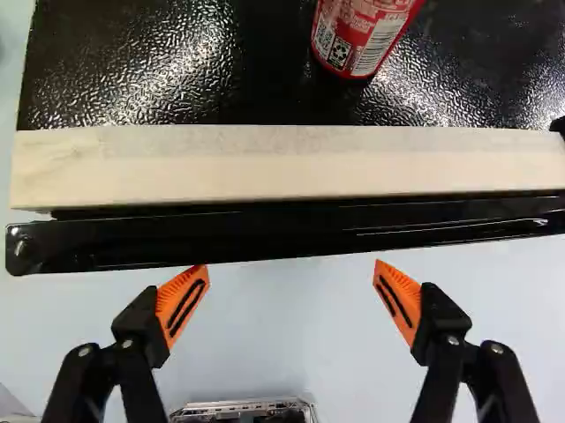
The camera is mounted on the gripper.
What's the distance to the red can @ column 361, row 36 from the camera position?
The camera is 4.7 inches from the red can @ column 361, row 36.
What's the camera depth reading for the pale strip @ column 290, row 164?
It's about 5.6 inches away.
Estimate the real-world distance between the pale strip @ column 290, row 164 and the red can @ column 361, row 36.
roughly 3.3 inches
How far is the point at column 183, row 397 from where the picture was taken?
Looks like 32.8 inches.
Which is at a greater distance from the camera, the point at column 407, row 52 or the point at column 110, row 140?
The point at column 407, row 52 sits farther back.
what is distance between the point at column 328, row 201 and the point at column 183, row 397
I get 43.3 inches.
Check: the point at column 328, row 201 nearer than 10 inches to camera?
yes
